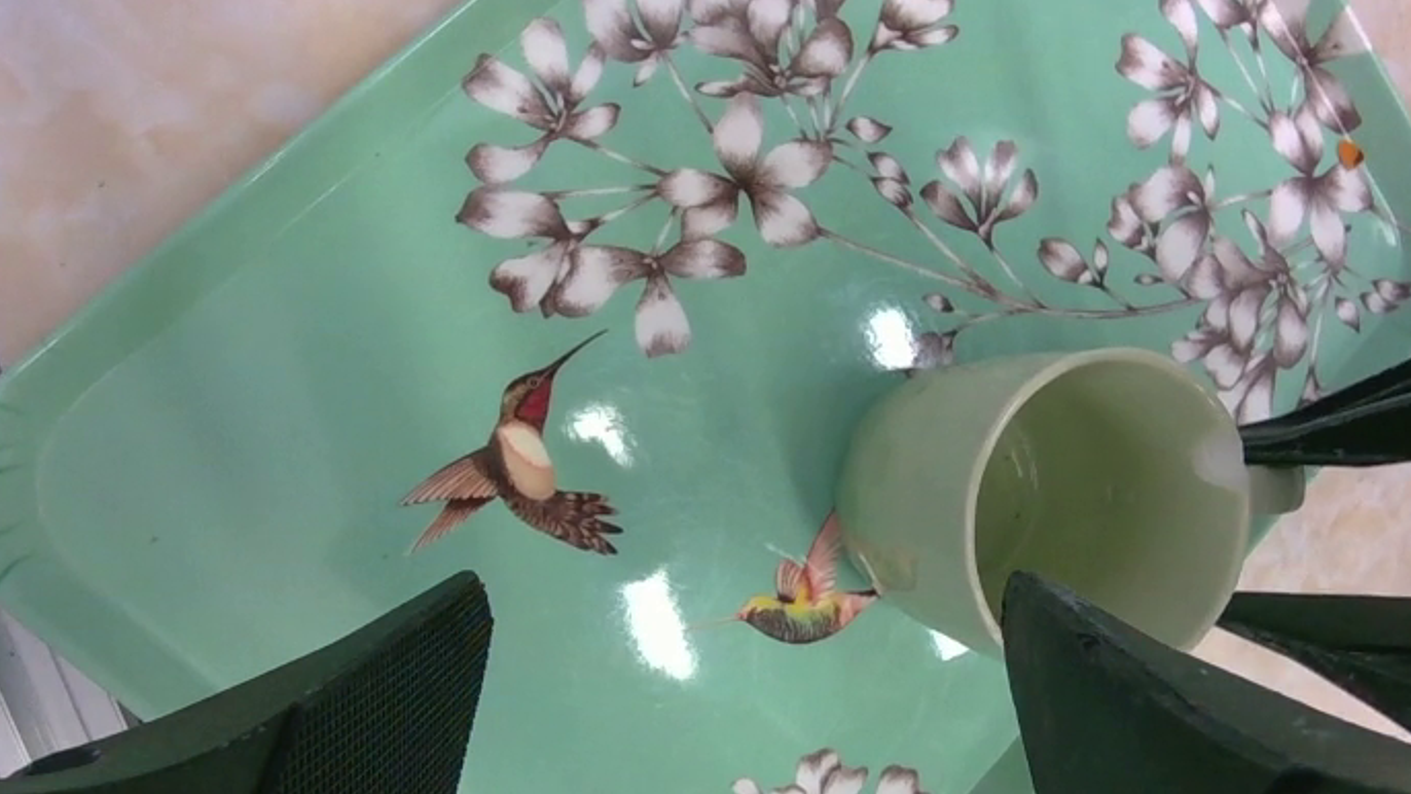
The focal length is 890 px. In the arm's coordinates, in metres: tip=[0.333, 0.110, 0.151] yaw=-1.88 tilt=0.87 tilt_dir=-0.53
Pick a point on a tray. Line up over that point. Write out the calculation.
Tray: pixel (811, 194)
Where the gripper would land: (636, 533)
Error right in the image ≈ 0.055 m
Error up in the image ≈ 0.108 m
Image right, in the arm's axes = (cos(yaw), sin(yaw)) = (cos(-1.88), sin(-1.88)) = (-0.304, -0.953)
Image up, in the arm's axes = (-sin(yaw), cos(yaw)) = (0.953, -0.304)
Move = error right × image right + error up × image up = 0.055 × (-0.304, -0.953) + 0.108 × (0.953, -0.304) = (0.086, -0.085) m
Goal = tip + move = (0.333, 0.110) + (0.086, -0.085) = (0.419, 0.025) m
Distance to move = √(0.086² + (-0.085)²) = 0.121 m
Lined up before moving (within 0.02 m)? 0.121 ≥ 0.02, so no
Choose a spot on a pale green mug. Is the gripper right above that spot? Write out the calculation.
Pale green mug: pixel (1047, 465)
Where the gripper would land: (636, 533)
Error right in the image ≈ 0.138 m
Error up in the image ≈ 0.021 m
Image right, in the arm's axes = (cos(yaw), sin(yaw)) = (cos(-1.88), sin(-1.88)) = (-0.304, -0.953)
Image up, in the arm's axes = (-sin(yaw), cos(yaw)) = (0.953, -0.304)
Move = error right × image right + error up × image up = 0.138 × (-0.304, -0.953) + 0.021 × (0.953, -0.304) = (-0.022, -0.138) m
Goal = tip + move = (0.333, 0.110) + (-0.022, -0.138) = (0.311, -0.028) m
Distance to move = √((-0.022)² + (-0.138)²) = 0.140 m
Lined up (within 0.02 m)? 0.140 ≥ 0.02, so no
